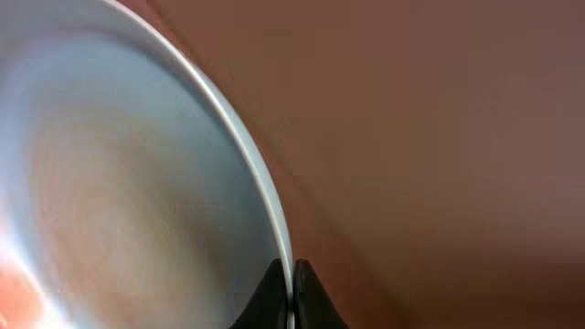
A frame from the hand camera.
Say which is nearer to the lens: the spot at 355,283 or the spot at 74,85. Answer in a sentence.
The nearer one is the spot at 74,85.
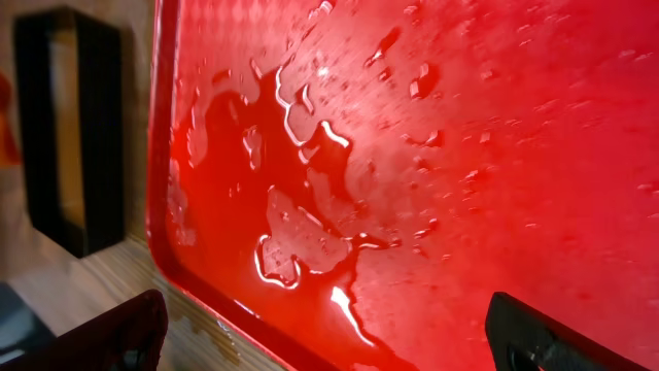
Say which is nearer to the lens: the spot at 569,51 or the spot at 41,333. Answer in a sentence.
The nearer one is the spot at 569,51.
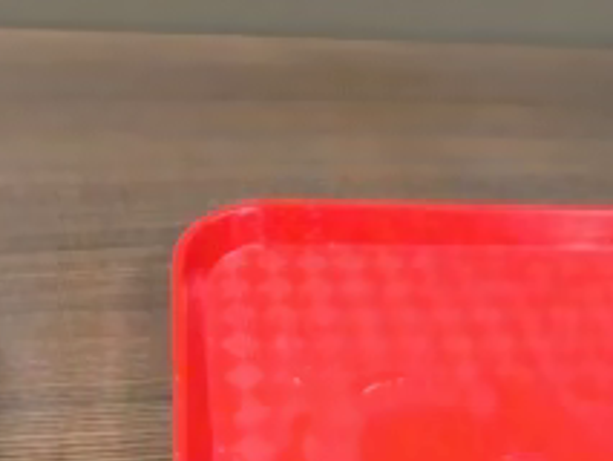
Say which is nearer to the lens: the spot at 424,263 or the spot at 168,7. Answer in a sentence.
The nearer one is the spot at 424,263.
